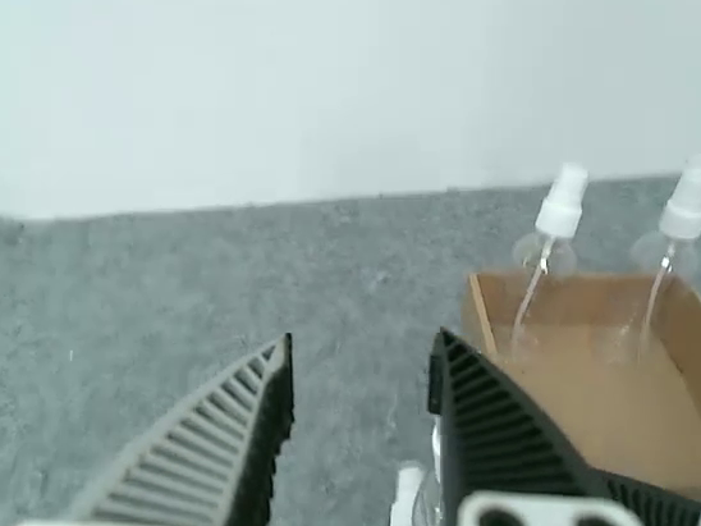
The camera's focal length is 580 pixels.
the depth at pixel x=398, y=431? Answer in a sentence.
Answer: The depth at pixel x=398, y=431 is 0.435 meters.
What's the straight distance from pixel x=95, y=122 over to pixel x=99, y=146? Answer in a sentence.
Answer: The segment joining pixel x=95, y=122 and pixel x=99, y=146 has a length of 0.028 meters.
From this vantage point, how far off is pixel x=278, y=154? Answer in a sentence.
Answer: In camera coordinates, pixel x=278, y=154 has a depth of 0.606 meters.
